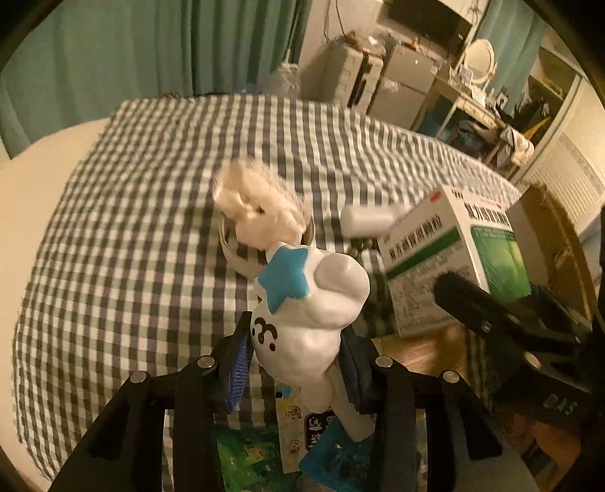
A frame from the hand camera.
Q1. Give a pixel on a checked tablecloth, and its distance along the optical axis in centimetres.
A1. <132, 246>, 18.5cm

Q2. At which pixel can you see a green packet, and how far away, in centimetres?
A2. <246, 454>, 11.2cm

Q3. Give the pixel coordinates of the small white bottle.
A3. <371, 219>

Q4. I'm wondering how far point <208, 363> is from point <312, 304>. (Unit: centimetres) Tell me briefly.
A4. 4.5cm

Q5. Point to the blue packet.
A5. <333, 457>

